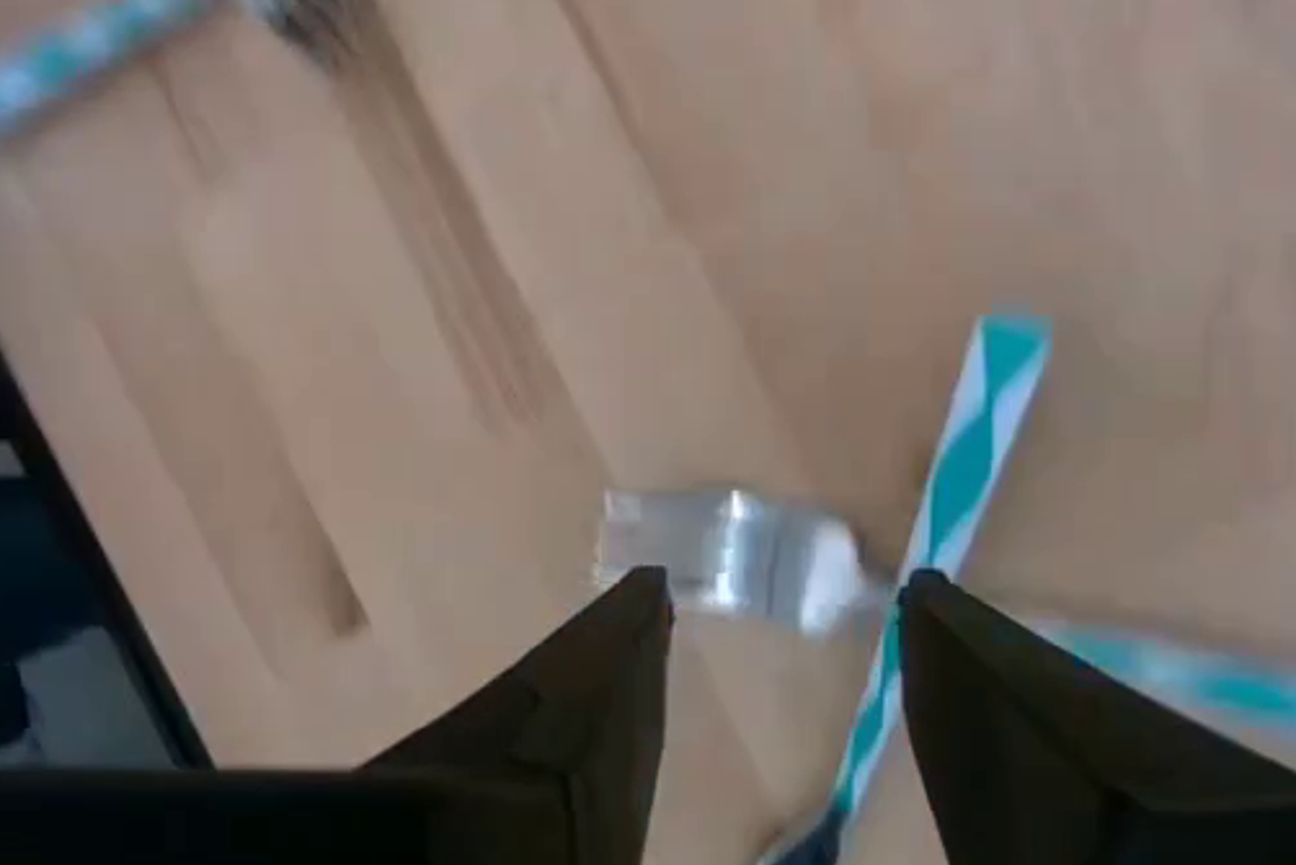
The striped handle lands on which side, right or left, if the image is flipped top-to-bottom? right
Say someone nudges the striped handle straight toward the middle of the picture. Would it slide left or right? left
